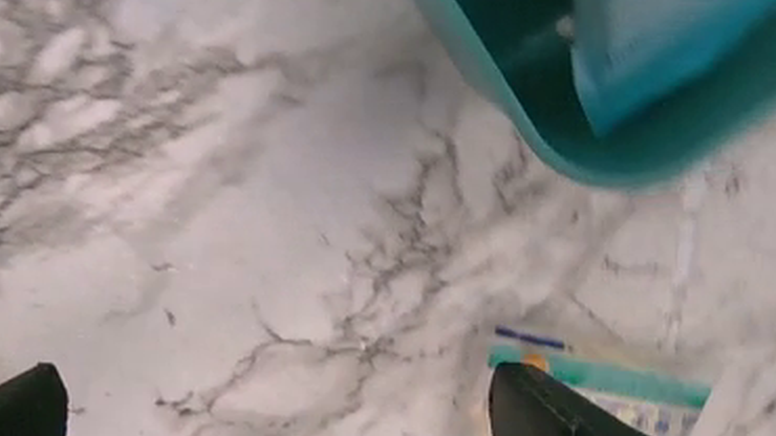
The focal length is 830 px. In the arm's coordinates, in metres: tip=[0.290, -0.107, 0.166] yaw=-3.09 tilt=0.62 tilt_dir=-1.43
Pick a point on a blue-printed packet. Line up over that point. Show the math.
Blue-printed packet: at (642, 390)
Spot straight below the gripper: (319, 226)
Gap right in the picture ≈ 0.113 m
Gap up in the picture ≈ -0.054 m
Picture right, in the arm's axes = (cos(yaw), sin(yaw)) = (cos(-3.09), sin(-3.09)) = (-0.999, -0.052)
Picture up, in the arm's axes = (-sin(yaw), cos(yaw)) = (0.052, -0.999)
Move = gap right * picture right + gap up * picture up = 0.113 * (-0.999, -0.052) + (-0.054) * (0.052, -0.999) = (-0.116, 0.048) m
New position = tip + move = (0.290, -0.107) + (-0.116, 0.048) = (0.174, -0.059) m
Length of the move = sqrt((-0.116)^2 + 0.048^2) = 0.126 m
Already lined up (within 0.02 m)? 0.126 >= 0.02, so no
